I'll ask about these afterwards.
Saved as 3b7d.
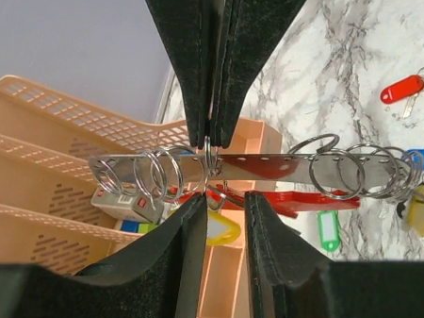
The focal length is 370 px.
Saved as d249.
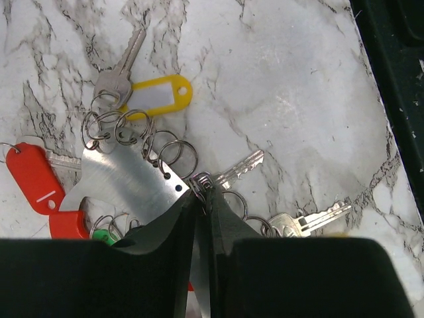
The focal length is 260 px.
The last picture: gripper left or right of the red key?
right

